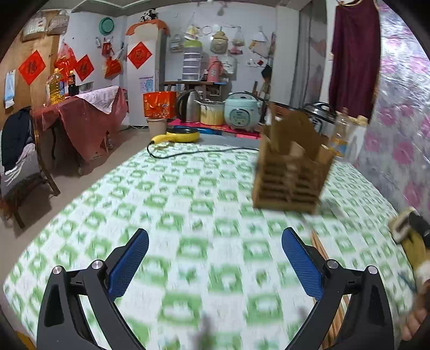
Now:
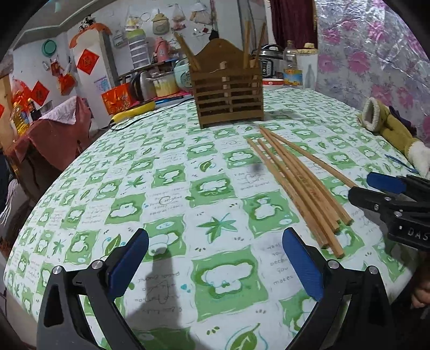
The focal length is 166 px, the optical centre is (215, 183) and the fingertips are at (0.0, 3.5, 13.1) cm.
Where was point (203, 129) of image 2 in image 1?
[256, 213]
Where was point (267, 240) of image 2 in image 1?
out of view
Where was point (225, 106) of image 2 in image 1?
[285, 195]
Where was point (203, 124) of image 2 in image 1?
[257, 205]
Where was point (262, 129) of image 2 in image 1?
[312, 233]
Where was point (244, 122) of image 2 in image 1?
[295, 215]
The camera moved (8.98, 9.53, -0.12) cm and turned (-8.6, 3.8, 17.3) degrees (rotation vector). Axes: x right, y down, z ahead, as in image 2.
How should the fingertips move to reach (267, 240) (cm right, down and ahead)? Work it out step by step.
Same point in image 1: out of view, so can't triangulate
Depth by eye ~ 11.5 cm
Right of the camera ~ 3.9 cm
Down from the camera ~ 4.2 cm
From the fingertips = (right, down, depth) - fingertips = (3.9, 4.2, 11.5) - (0.0, 3.5, 13.1) = (3.9, 0.7, -1.6) cm
Would the fingertips close on that exact spot? maybe
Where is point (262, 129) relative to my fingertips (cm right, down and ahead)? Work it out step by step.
Same point in image 1: (312, 233)
Lens distortion: too large to triangulate
Depth by eye ~ 27.1 cm
Right of the camera ~ 8.2 cm
Down from the camera ~ -9.4 cm
From the fingertips = (right, down, depth) - fingertips = (8.2, -9.4, 27.1) - (0.0, 3.5, 13.1) = (8.2, -12.9, 14.0) cm
Would the fingertips close on that exact spot? no
